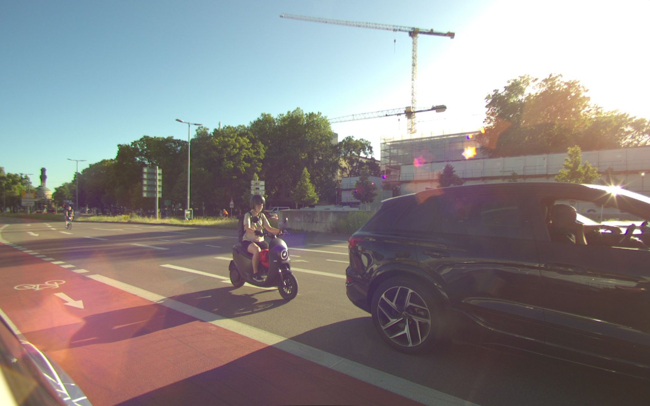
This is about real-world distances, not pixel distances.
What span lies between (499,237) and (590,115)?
56101mm

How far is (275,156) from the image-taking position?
255 ft

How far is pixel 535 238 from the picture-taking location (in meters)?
2.71

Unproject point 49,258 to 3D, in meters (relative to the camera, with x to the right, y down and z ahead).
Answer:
(-8.27, 1.69, 10.32)

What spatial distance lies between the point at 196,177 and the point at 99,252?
165 feet

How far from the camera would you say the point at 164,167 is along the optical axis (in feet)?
253

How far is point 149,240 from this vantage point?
15.7 metres

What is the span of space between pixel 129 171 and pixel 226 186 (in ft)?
98.1

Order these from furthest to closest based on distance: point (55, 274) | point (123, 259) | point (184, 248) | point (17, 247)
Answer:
point (17, 247) > point (184, 248) > point (123, 259) > point (55, 274)

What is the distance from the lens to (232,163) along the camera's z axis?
65.7m

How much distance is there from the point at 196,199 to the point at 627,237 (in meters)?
60.2

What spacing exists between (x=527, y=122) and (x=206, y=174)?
51.8 m

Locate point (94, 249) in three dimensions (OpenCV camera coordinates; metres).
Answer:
(-8.43, 1.72, 12.65)

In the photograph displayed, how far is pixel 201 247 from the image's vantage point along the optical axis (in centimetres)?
1271

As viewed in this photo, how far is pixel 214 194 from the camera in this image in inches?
2360

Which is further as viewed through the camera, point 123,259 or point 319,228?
point 319,228

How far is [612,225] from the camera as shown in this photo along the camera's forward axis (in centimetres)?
367

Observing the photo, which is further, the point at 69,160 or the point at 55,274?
the point at 69,160

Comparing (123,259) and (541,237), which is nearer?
(541,237)

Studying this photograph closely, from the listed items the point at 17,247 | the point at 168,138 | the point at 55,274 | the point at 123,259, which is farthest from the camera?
the point at 168,138

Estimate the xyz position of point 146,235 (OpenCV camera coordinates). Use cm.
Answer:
(-953, 182, 1854)

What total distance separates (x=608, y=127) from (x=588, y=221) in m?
57.7

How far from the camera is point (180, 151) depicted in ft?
251
